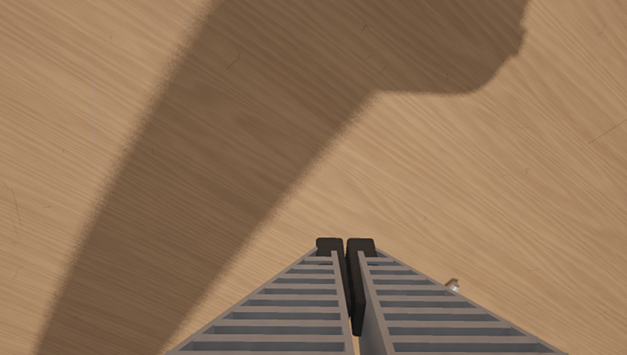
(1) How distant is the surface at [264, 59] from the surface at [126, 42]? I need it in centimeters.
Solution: About 6.5 cm.
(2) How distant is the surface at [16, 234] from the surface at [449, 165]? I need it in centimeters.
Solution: About 26.8 cm.
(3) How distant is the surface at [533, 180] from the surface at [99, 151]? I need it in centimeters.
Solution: About 24.3 cm.
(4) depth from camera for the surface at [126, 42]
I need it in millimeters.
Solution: Roughly 177 mm from the viewpoint.
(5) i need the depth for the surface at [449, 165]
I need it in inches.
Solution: Somewhere near 8.3 in.
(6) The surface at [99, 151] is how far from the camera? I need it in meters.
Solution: It's roughly 0.208 m from the lens.
